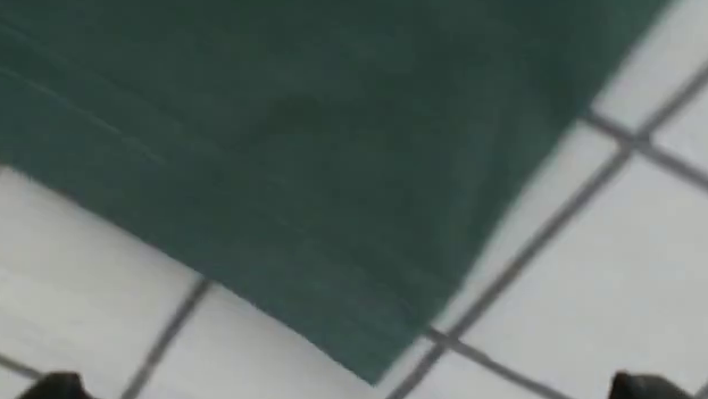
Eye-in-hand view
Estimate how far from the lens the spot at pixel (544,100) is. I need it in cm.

roughly 15.5 centimetres

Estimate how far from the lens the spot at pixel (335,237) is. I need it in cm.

roughly 17.0 centimetres

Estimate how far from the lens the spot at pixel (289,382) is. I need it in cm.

roughly 19.0 centimetres

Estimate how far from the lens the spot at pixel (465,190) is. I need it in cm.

roughly 16.2 centimetres

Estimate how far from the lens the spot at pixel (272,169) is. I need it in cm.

roughly 16.5 centimetres

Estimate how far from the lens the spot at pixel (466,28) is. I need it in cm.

roughly 15.2 centimetres

